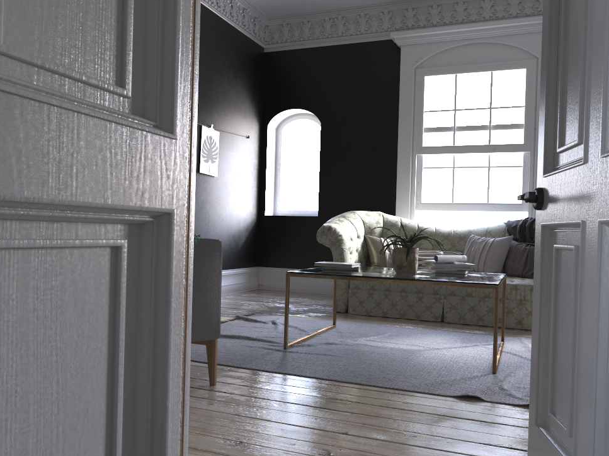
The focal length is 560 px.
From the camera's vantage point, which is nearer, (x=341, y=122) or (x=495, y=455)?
(x=495, y=455)

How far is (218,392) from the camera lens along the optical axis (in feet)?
9.49

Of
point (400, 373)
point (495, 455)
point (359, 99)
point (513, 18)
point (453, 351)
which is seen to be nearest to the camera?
point (495, 455)

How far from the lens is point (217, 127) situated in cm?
705

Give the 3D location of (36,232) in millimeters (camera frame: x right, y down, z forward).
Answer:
(-457, 8, 952)

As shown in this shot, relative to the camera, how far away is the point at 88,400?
107cm

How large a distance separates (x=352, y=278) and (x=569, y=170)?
2261mm

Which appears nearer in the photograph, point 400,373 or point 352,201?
point 400,373

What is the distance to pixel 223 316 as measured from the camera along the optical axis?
17.9ft

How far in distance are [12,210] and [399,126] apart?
266 inches

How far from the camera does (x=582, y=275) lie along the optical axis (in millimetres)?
1522

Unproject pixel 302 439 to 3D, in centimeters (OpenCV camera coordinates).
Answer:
(-1, 87, 226)

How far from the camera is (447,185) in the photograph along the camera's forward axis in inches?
281

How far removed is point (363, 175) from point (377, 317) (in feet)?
8.28

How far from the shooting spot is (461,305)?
215 inches

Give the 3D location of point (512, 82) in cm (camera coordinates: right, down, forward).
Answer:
(253, -178, 682)

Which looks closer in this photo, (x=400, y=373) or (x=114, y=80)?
(x=114, y=80)

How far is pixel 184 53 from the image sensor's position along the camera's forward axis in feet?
4.17

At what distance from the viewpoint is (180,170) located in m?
1.26

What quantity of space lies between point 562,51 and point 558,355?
0.97m

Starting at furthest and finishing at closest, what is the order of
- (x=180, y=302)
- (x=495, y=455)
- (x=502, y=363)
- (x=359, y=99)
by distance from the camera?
(x=359, y=99) → (x=502, y=363) → (x=495, y=455) → (x=180, y=302)

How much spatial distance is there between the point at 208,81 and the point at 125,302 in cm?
604

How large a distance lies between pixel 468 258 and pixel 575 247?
4615 mm
